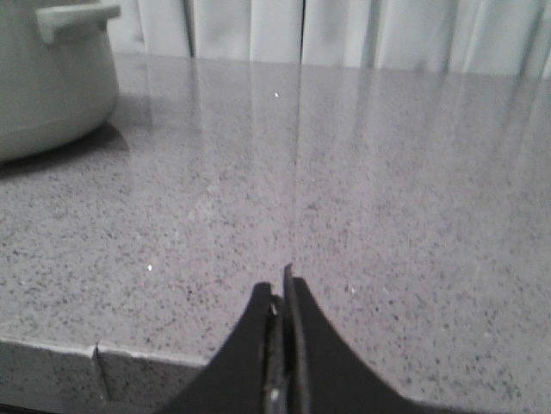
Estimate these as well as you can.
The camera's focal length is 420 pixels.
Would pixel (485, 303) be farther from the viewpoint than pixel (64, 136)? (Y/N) N
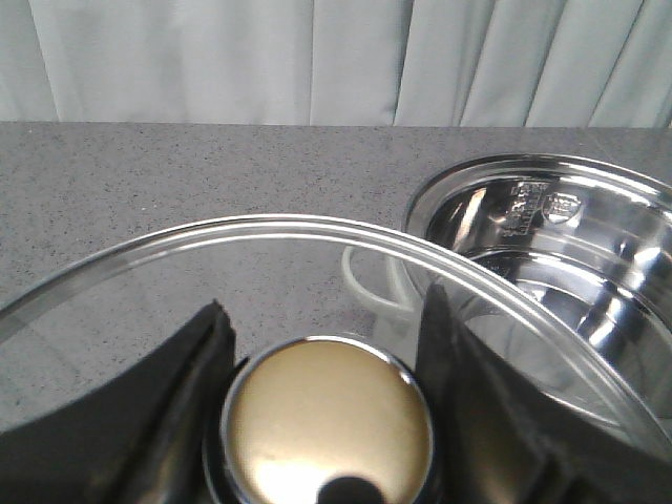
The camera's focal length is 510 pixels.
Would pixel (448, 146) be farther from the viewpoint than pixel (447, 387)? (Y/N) Y
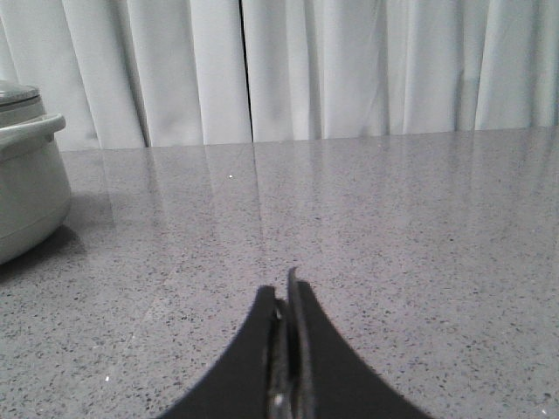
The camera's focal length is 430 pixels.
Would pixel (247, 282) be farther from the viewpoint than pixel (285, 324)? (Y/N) Y
